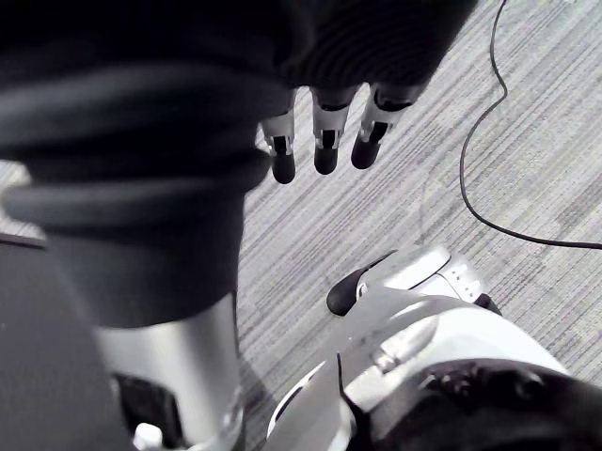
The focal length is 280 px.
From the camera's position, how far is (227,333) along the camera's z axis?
8.4 centimetres

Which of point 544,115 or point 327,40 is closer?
point 327,40

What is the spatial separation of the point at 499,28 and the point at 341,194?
0.497 meters

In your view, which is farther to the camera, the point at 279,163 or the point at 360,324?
the point at 360,324

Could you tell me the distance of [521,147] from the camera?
0.574 metres

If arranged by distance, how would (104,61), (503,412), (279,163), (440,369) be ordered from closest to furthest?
(104,61)
(503,412)
(440,369)
(279,163)

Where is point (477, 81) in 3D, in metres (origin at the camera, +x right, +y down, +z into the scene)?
(0.396, -0.332, 0.616)

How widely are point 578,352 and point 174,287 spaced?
0.713 metres

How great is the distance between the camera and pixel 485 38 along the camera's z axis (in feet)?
2.049

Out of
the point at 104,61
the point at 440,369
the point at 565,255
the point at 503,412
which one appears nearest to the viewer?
the point at 104,61

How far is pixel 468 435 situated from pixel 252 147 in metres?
0.097

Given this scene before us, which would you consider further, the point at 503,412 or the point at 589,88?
the point at 589,88

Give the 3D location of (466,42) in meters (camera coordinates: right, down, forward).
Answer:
(0.384, -0.430, 0.635)

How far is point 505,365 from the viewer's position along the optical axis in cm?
9.1

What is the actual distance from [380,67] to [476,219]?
0.622 m

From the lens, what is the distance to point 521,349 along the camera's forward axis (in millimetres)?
120

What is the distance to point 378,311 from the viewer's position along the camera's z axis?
199 millimetres

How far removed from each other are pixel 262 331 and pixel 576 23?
944 millimetres

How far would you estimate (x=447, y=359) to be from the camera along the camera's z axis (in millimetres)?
109

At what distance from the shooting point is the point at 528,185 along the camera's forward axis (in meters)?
0.561

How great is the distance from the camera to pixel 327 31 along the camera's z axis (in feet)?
0.158

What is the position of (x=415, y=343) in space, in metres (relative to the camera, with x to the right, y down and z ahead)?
(0.051, 0.046, 0.121)

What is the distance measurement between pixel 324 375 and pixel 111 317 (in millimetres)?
99
